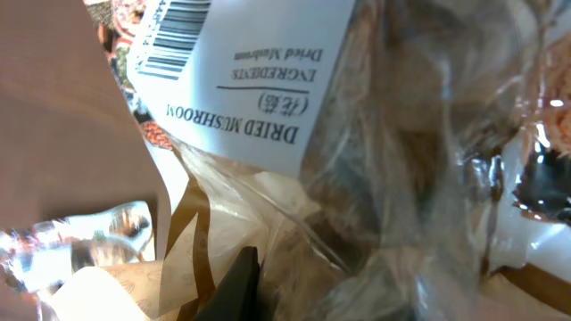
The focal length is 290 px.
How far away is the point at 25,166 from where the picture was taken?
362 millimetres

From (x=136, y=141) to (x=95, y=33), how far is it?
180 mm

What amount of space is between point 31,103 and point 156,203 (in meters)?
0.221

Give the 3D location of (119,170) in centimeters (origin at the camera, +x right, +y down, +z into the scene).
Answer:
(-21.5, 1.2, 36.8)

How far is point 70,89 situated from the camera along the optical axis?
390 mm

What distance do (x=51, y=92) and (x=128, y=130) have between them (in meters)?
0.121

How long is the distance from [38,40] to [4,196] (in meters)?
0.220

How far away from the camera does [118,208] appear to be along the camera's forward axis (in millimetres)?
331

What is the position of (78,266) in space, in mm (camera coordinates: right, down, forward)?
(-220, 110, 301)

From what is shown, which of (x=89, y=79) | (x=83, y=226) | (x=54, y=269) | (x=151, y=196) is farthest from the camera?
(x=89, y=79)

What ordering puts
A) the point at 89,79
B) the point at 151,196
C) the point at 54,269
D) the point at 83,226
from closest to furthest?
the point at 54,269
the point at 83,226
the point at 151,196
the point at 89,79

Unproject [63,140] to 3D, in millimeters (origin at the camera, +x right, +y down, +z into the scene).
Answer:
(-291, -27, 373)

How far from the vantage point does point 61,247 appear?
0.302 m

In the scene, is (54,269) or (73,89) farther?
(73,89)

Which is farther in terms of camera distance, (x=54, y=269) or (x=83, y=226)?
(x=83, y=226)

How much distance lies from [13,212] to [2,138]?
100mm

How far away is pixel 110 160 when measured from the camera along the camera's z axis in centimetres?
37.0

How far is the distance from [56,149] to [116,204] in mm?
110

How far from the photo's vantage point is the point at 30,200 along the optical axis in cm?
35.3

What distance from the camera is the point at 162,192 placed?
365mm

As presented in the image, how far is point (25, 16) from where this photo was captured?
412mm

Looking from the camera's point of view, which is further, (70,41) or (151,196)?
(70,41)

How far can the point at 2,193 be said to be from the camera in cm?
35.2
